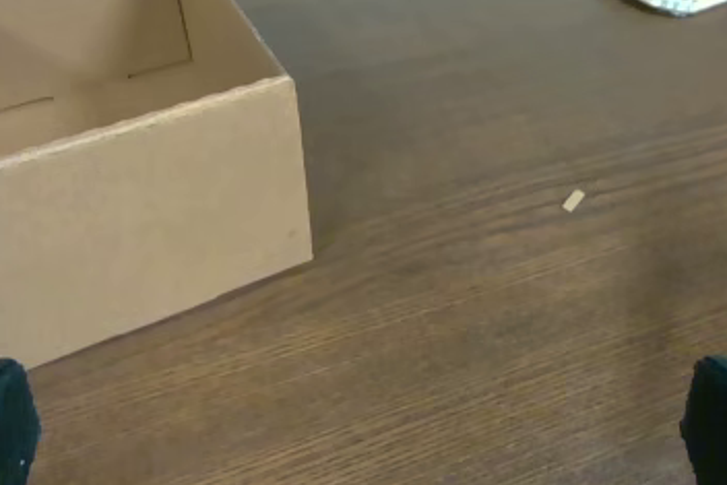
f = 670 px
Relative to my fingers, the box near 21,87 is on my left.
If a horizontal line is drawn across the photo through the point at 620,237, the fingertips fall below it.
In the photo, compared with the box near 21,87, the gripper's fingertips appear lower.
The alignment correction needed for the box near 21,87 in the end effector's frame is 20.3 cm to the left and 6.4 cm down.
